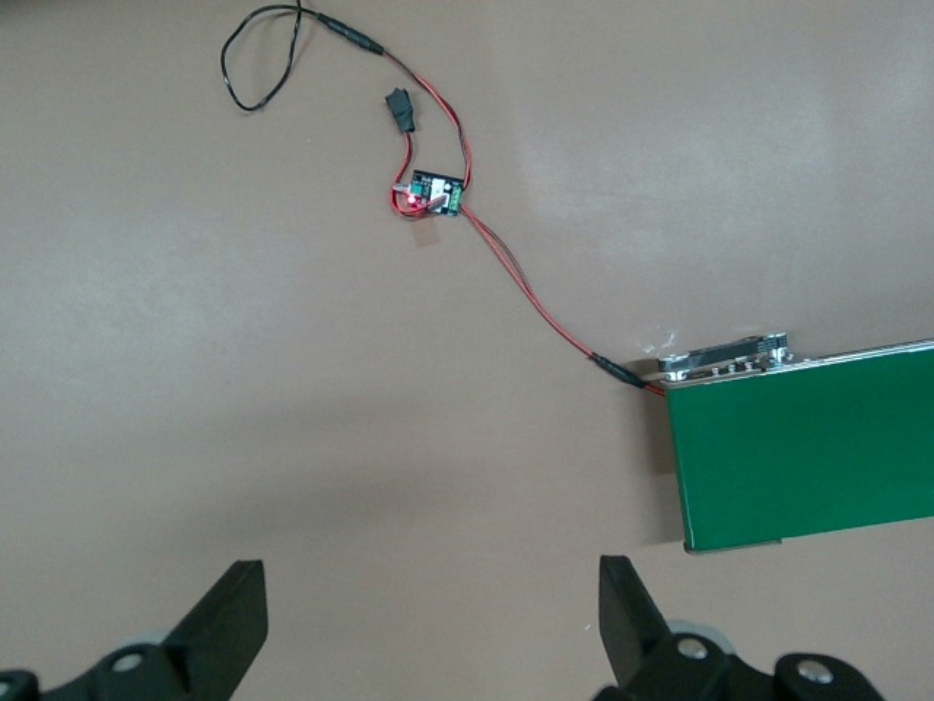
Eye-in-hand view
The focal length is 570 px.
How wide is the small circuit board near 435,189 from the gripper's point of view in centimeters? Return JSON.
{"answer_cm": 3.4}
Quick one: depth of the small circuit board near 435,189 in centimeters? Return JSON.
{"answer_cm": 52.9}
The small circuit board near 435,189 — how long is it in centimeters? Return JSON.
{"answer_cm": 4.9}
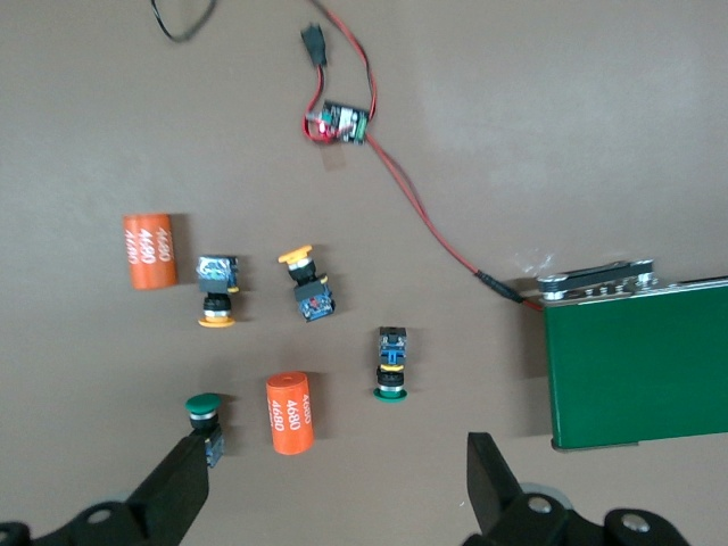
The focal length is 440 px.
How wide is the orange cylinder near 289,400 from the gripper's point of view in centimeters? Return JSON.
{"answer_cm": 4.3}
Quick one: depth of the orange cylinder near 289,400 in centimeters? Return JSON.
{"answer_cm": 47.7}
The orange cylinder near 289,400 — how long is it in centimeters? Return JSON.
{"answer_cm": 9.0}
